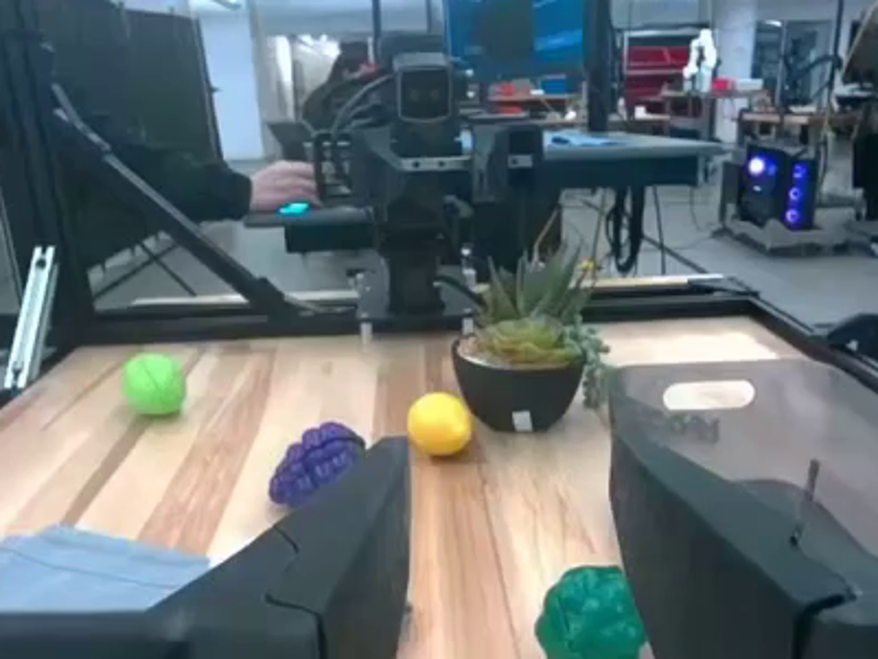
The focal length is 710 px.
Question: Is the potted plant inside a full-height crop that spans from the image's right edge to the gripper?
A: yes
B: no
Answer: A: yes

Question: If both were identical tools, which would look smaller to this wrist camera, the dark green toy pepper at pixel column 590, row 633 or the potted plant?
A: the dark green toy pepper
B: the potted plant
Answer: B: the potted plant

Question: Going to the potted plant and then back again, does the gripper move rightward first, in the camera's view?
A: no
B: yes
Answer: B: yes

